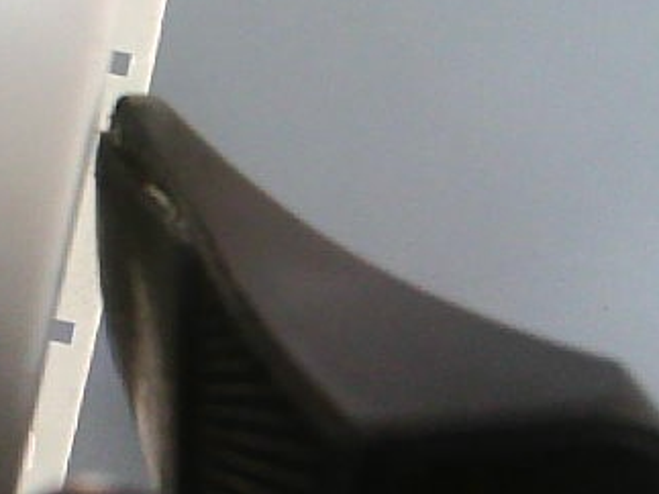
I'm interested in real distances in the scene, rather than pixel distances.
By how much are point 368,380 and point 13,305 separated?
0.151ft

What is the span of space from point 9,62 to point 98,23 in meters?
0.011

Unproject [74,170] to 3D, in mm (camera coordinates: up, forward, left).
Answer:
(8, 101, 26)

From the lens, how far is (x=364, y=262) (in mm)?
89

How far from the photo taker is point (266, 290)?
8.0 centimetres

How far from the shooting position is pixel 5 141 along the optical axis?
0.097 meters

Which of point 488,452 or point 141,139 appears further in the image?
point 141,139

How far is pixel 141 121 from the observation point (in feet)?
0.370

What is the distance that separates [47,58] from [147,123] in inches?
0.65

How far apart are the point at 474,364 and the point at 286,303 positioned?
0.016 m

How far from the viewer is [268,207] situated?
0.318 feet

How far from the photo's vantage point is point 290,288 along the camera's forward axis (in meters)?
0.081

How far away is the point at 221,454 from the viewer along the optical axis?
3.29 inches

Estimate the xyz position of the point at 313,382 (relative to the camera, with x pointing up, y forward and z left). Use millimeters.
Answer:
(-9, 66, 1)

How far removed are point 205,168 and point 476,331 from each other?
0.124ft

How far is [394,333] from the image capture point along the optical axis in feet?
0.243

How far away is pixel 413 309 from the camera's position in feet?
0.262

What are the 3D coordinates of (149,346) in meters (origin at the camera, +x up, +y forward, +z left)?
(-0.011, 0.106, 0.019)

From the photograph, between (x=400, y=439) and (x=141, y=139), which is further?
(x=141, y=139)
